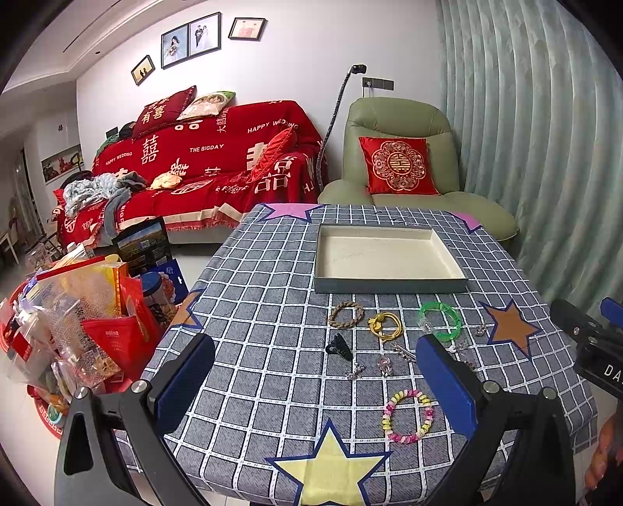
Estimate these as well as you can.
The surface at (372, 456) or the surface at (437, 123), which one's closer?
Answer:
surface at (372, 456)
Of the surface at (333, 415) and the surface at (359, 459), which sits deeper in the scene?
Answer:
surface at (333, 415)
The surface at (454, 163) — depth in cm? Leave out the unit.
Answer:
128.4
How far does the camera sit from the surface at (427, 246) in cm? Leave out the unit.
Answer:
54.5
